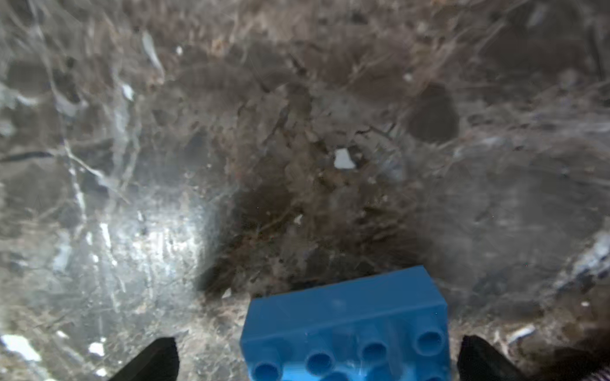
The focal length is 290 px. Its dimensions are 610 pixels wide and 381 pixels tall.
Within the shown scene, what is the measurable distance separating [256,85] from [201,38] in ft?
0.062

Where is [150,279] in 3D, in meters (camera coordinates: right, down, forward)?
(-0.055, 0.030, 0.108)

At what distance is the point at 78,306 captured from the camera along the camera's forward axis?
112mm

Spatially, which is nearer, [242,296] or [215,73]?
[215,73]

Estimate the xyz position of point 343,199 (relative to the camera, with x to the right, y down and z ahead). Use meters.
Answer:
(0.013, 0.003, 0.099)

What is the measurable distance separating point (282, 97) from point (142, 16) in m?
0.043

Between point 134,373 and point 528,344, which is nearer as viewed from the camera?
point 134,373

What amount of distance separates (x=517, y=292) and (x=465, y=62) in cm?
8.1

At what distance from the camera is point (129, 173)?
96mm

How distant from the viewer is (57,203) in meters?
0.099

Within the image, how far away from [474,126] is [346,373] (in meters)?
0.083

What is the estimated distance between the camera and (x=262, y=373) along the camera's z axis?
0.092m

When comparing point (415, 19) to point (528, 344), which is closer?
point (415, 19)

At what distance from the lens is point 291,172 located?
0.314 ft

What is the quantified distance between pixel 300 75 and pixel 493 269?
0.306ft

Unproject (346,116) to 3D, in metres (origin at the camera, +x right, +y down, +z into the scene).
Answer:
(0.013, -0.021, 0.090)

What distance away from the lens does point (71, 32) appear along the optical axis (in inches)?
3.30

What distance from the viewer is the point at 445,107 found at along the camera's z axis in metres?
0.089

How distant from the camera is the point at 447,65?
85 mm

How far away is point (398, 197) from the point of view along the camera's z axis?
0.098m

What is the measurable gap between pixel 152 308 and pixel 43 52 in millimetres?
84
